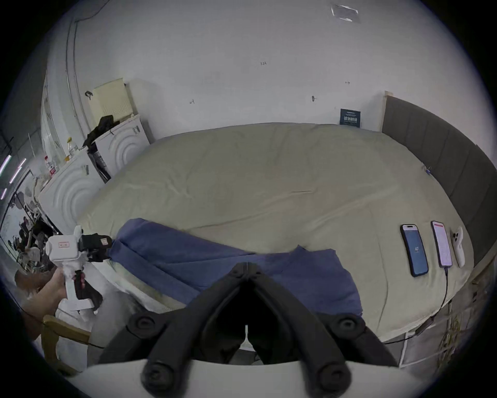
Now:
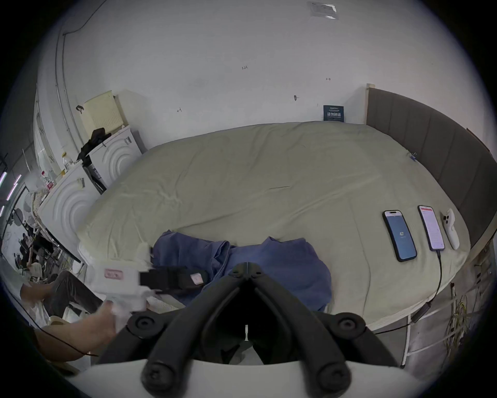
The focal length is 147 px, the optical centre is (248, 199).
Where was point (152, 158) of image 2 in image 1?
[160, 149]
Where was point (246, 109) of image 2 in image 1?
[262, 106]
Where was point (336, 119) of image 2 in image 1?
[352, 124]
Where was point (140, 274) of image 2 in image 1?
moved
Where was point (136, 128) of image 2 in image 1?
[145, 118]
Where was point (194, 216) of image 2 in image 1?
[208, 215]
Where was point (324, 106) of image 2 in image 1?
[342, 110]
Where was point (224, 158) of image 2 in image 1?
[240, 155]
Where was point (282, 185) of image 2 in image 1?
[304, 189]
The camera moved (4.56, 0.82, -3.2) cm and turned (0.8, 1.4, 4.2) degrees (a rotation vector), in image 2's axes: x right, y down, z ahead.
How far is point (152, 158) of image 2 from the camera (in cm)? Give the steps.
In image 1: (160, 149)
Lens distortion: too large to triangulate
Depth by eye ≈ 94.2 cm
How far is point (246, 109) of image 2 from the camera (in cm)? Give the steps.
In image 1: (262, 106)
Lens distortion: too large to triangulate
Depth by eye ≈ 102.3 cm
